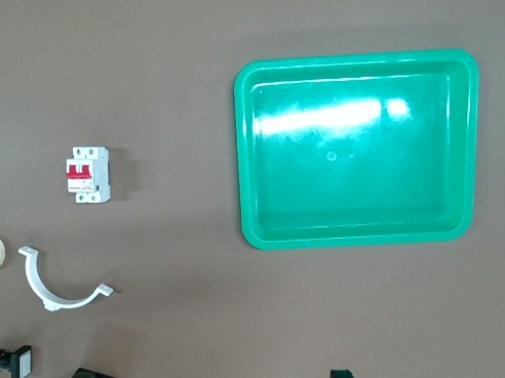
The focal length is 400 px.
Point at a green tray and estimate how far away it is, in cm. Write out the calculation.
Location: (356, 144)
Edge pixels: (238, 157), (474, 143)
Size in the image = √((474 − 238)² + (157 − 143)²) = 236 px
True size ≈ 32.8 cm
Depth = focal length × true size ÷ size in the image = 400 × 32.8 ÷ 236 = 55.6 cm
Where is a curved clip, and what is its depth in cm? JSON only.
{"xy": [53, 303], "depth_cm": 61.6}
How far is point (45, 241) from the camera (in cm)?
61.8
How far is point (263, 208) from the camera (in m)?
0.600
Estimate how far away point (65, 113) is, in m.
0.580
